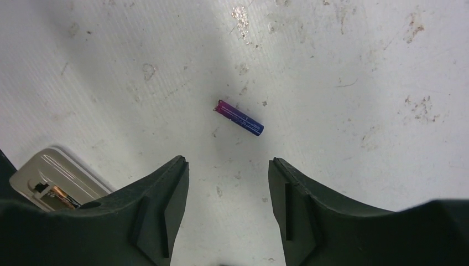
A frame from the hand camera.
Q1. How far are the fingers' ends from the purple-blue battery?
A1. 5 centimeters

